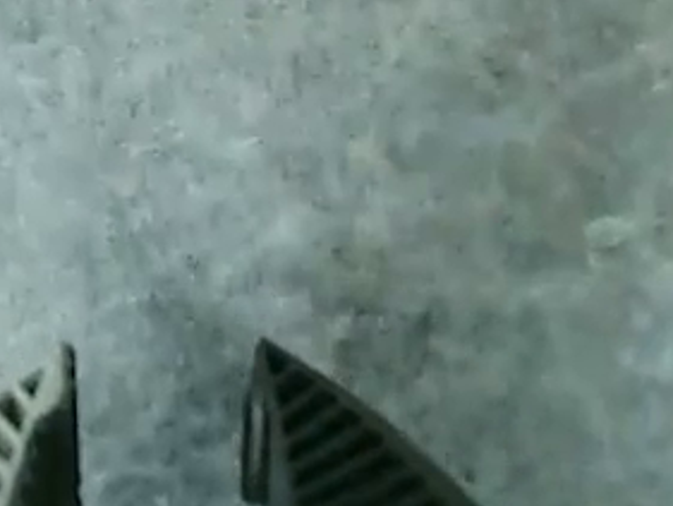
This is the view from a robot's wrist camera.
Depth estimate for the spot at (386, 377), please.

165 mm

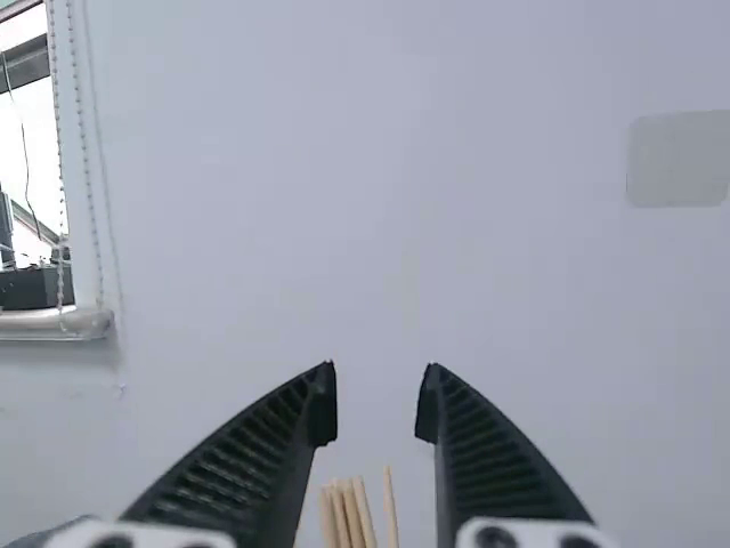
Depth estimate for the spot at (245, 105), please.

471 mm

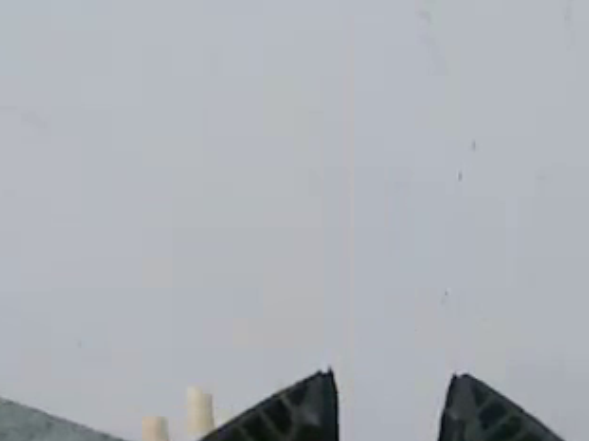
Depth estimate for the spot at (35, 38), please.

357 mm

